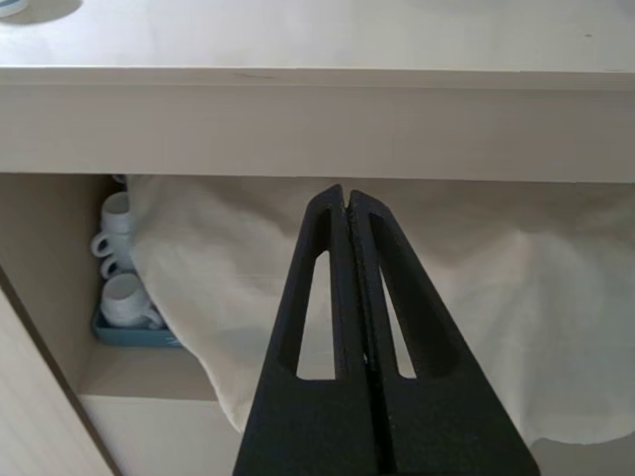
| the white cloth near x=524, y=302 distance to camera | 0.719m |
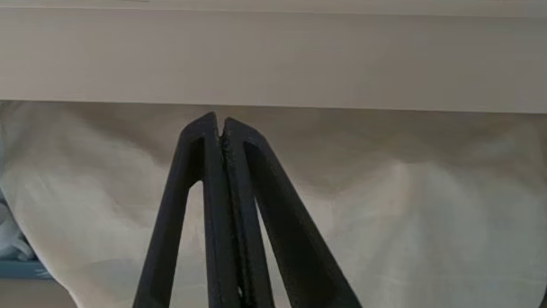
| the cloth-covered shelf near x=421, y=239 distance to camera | 0.754m |
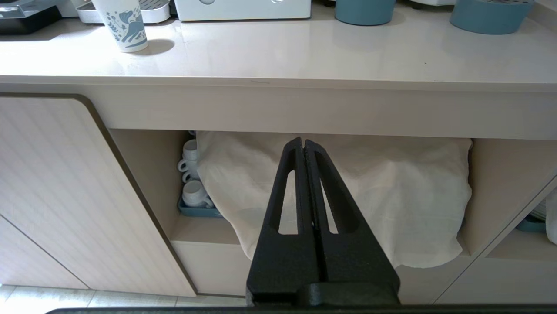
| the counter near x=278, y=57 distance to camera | 0.481m |
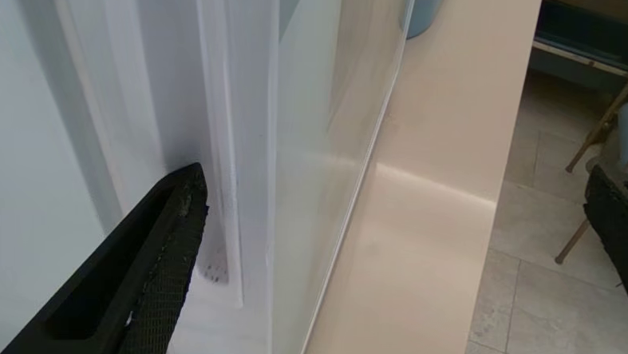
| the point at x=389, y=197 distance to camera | 0.451m |
